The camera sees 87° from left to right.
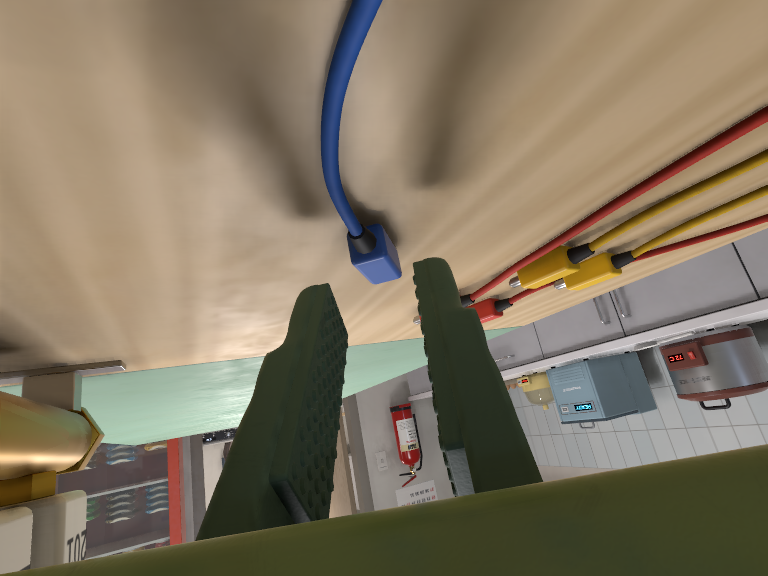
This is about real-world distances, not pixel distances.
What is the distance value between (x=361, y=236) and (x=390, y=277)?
0.033 m

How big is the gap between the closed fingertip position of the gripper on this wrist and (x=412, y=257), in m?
0.034

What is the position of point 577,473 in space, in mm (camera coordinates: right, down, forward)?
(1088, 1043, 2292)

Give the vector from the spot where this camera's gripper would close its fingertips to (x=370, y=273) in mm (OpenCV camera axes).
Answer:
(-3, -2, 0)

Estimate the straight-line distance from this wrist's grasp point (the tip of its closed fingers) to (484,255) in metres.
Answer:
0.068

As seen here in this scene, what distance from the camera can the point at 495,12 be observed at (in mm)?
71

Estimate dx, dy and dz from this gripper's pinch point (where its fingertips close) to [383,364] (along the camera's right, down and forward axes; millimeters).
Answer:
(1, 99, 368)

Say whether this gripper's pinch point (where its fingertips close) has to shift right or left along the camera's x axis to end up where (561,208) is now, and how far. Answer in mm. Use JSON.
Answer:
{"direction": "right", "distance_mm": 70}

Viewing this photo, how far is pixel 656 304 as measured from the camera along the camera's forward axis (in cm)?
131.3

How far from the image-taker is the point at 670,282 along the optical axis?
1271 millimetres

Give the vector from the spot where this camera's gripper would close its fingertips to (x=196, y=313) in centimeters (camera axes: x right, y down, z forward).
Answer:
(-8.6, 1.5, 4.6)

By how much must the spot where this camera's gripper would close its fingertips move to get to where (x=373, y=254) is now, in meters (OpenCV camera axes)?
(-0.002, -0.008, -0.012)

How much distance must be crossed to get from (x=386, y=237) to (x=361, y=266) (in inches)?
0.53

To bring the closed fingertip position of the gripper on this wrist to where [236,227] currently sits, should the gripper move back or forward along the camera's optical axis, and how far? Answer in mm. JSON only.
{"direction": "back", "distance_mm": 23}

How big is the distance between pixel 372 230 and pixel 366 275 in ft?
0.061

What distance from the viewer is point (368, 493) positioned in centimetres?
267.5

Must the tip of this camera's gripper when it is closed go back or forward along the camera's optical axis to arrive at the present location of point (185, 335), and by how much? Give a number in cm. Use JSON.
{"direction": "forward", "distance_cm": 7.7}

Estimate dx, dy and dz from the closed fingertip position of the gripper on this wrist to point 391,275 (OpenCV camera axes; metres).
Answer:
(0.005, -0.002, 0.007)

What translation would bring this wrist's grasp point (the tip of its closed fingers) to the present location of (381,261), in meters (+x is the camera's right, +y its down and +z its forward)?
(0.001, -0.006, -0.009)

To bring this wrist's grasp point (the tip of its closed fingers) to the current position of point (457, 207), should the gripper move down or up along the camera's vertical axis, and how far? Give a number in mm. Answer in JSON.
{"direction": "up", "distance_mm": 25}
